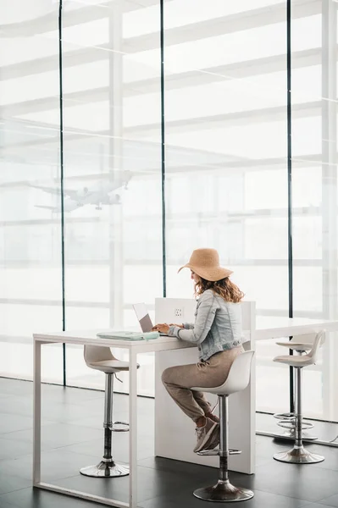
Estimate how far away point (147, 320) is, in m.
5.043
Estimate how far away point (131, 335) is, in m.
4.695
